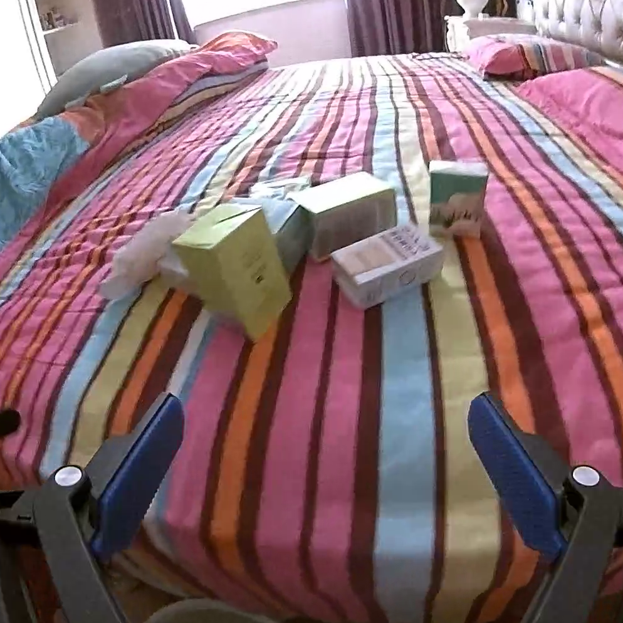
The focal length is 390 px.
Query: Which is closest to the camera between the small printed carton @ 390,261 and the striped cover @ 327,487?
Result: Closer: the striped cover
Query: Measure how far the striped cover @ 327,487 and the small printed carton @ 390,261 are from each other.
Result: The distance is about 166 millimeters.
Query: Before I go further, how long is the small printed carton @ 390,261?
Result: That's around 83 millimeters.
